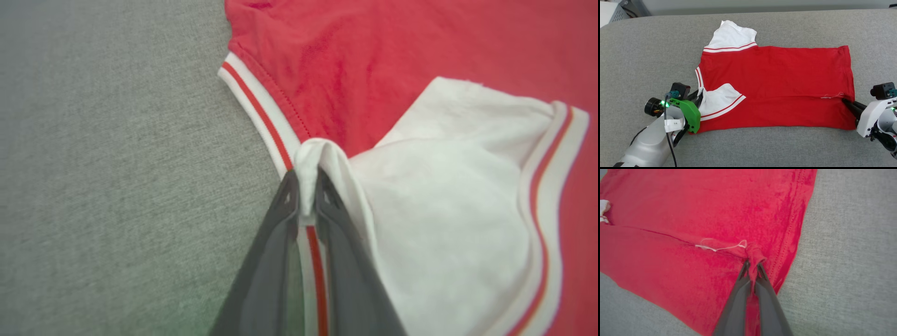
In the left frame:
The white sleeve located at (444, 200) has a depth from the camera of 0.085 metres.
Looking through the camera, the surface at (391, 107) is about 0.111 metres away.
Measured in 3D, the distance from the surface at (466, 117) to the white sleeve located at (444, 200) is 0.047 metres.
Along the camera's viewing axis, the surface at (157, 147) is 0.108 metres out.
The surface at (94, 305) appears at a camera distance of 0.083 metres.
